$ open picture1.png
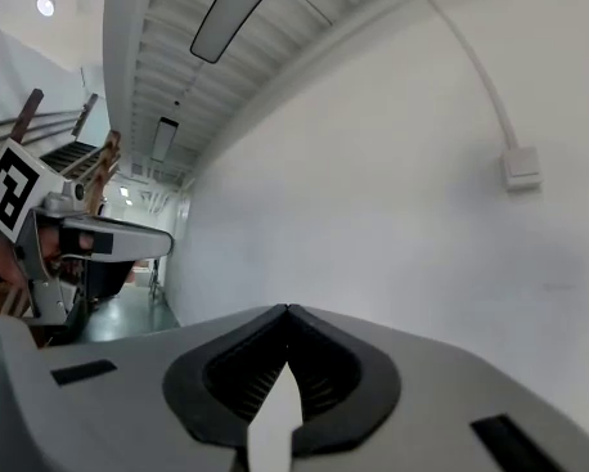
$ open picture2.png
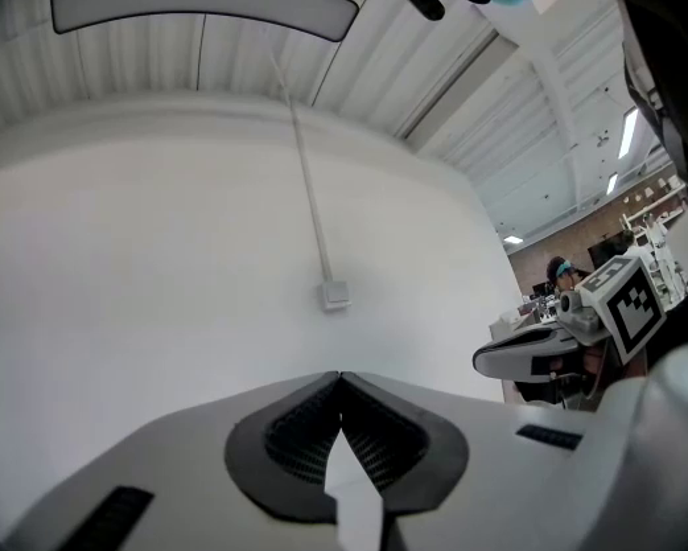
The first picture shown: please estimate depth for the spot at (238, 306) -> approx. 110.7 cm
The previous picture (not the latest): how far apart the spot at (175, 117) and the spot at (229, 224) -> approx. 168.6 cm
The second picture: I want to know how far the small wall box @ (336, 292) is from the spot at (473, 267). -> approx. 105.6 cm
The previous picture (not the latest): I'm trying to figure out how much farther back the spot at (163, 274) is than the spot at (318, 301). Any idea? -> approx. 269.0 cm
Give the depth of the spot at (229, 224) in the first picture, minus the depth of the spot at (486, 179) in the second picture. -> -83.1 cm
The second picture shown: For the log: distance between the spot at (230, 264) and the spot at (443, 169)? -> approx. 195.8 cm
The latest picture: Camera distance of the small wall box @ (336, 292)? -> approx. 59.0 cm
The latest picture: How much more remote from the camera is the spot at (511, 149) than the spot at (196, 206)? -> approx. 118.1 cm
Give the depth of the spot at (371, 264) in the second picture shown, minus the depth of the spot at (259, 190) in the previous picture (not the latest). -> -34.8 cm
